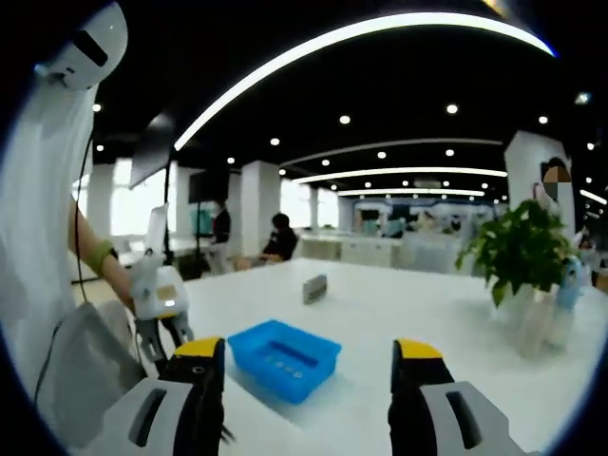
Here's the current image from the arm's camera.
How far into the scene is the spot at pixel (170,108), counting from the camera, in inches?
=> Close to 73.0in.
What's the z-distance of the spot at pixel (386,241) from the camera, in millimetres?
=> Somewhere near 2670mm.
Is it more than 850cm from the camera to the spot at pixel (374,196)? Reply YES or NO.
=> NO
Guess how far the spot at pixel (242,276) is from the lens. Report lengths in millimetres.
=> Roughly 900mm.
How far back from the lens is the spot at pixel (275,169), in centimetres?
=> 409.6cm or so.
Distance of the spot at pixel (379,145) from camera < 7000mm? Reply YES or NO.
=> YES
